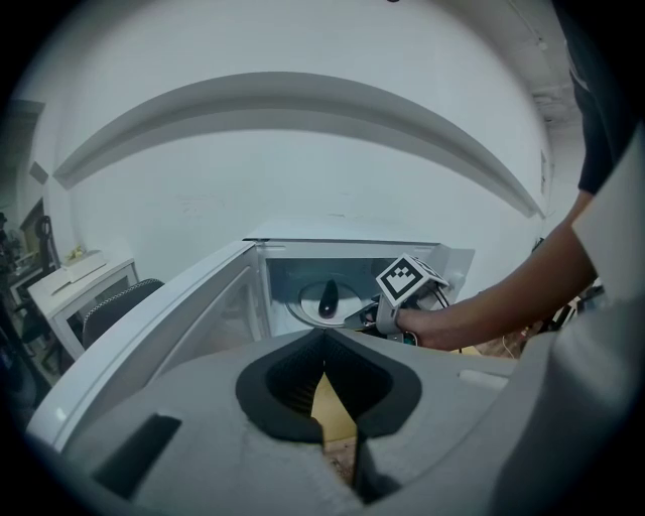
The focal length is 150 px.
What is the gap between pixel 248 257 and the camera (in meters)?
0.177

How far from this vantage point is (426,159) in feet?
2.048

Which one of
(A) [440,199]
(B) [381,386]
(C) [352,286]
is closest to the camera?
(B) [381,386]

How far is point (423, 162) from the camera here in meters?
0.628

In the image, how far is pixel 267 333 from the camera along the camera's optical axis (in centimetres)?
26.0

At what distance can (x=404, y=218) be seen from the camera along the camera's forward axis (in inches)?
27.97

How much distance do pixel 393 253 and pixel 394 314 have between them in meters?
0.106

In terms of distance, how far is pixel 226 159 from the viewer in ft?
1.664

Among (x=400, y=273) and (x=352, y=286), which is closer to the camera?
(x=400, y=273)

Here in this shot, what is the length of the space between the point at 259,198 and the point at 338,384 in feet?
2.157

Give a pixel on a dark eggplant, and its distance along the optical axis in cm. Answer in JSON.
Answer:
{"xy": [329, 297], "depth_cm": 38.0}

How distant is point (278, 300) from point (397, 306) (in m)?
0.292

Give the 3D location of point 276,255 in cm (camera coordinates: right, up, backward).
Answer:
(-7.0, 0.1, -22.2)

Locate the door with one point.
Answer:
(151, 334)

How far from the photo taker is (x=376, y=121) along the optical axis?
538mm

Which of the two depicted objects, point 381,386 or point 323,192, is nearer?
point 381,386

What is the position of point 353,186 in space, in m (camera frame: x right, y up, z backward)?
(0.132, 0.305, -0.626)

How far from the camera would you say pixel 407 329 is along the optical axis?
0.185m

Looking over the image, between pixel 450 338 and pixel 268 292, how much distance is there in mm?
286
